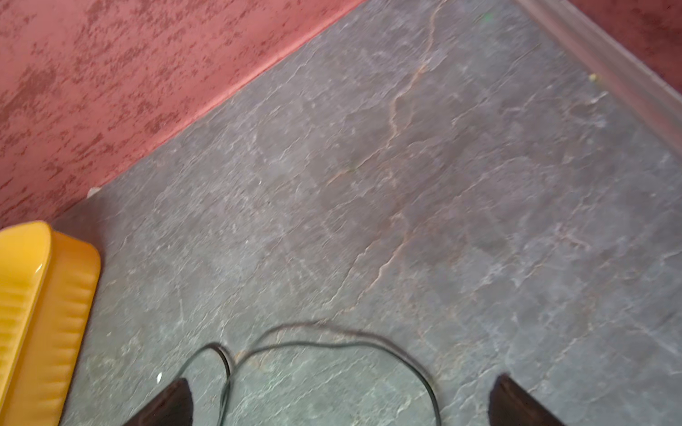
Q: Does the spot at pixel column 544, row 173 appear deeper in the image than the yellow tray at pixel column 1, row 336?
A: no
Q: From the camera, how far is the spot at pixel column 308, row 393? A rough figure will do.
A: approx. 236mm
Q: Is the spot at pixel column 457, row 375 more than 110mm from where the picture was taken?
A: yes
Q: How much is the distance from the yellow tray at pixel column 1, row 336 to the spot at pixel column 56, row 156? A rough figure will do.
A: approx. 231mm
